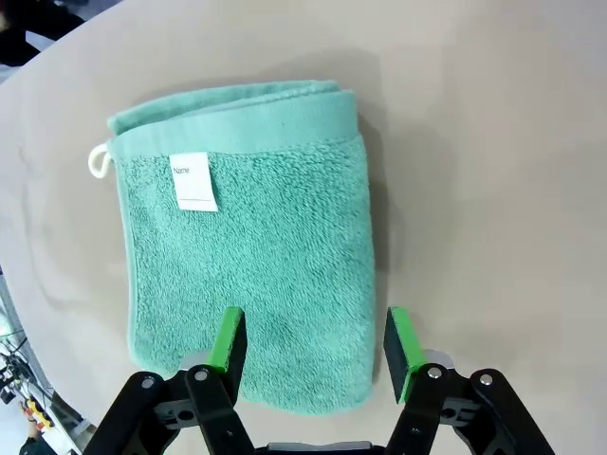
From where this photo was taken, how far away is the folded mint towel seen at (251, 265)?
6.8 inches
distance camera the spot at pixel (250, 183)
6.0 inches
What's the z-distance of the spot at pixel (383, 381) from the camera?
7.7 inches
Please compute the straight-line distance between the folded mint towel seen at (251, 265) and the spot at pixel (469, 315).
4.6 inches
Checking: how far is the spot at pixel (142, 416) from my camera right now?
3.2 inches
